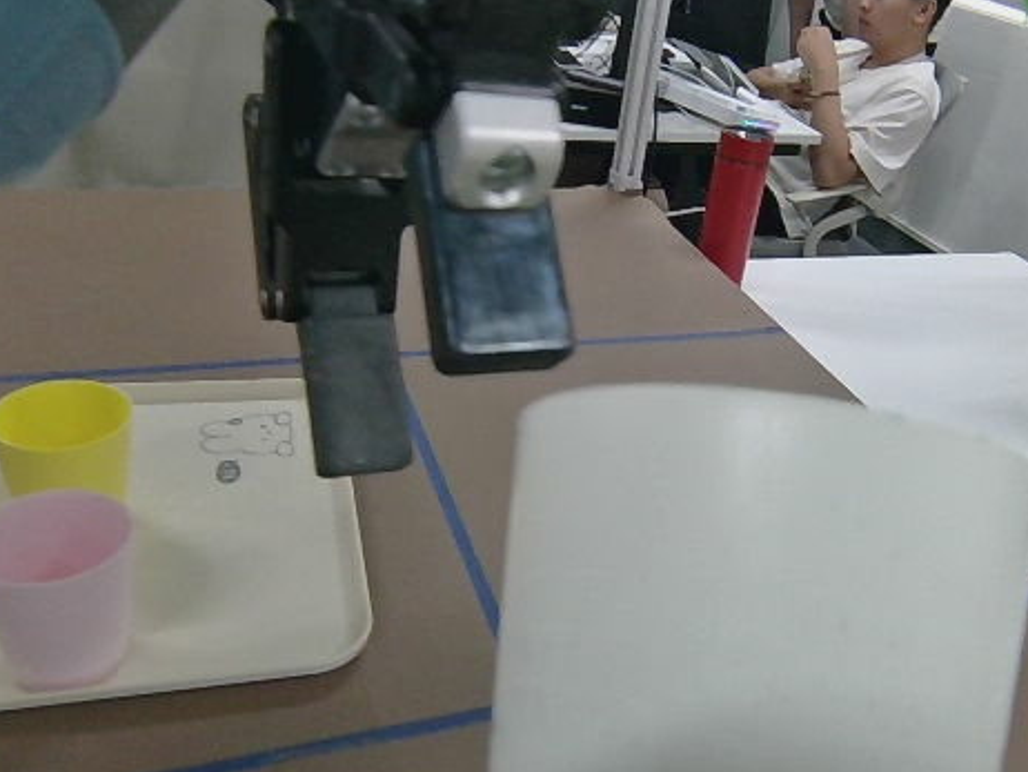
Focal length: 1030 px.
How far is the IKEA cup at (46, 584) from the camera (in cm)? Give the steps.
True size ~ 9.6 cm
Opposite edges: (46, 492), (46, 688)
Size in pixels = 688 - 492 = 196 px
Depth = focal length * true size / size in pixels = 1030 * 9.6 / 196 = 50.4 cm
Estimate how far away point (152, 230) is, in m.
0.923
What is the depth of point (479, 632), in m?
0.580
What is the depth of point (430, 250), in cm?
20.1
